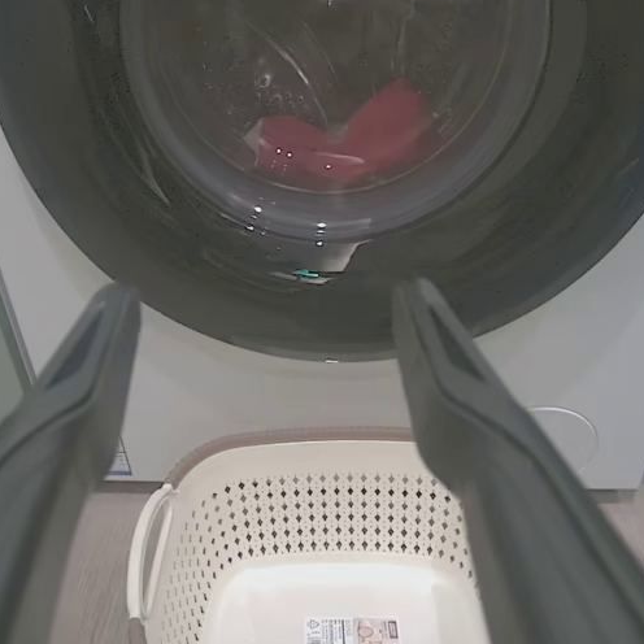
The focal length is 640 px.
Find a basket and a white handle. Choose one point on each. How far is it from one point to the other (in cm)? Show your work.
Basket: pixel (300, 594), depth ≈ 62.8 cm
White handle: pixel (138, 600), depth ≈ 46.1 cm
Offset across the image ≈ 14.8 cm
Depth offset = 62.8 - 46.1 = 16.7 cm
Straight-line distance = √(offset across the image² + depth offset²) = √(14.8² + 16.7²) = 22.3 cm
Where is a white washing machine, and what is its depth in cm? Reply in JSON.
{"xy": [352, 16], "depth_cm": 52.2}
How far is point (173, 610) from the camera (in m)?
0.54
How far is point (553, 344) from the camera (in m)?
0.58
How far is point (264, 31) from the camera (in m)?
0.54
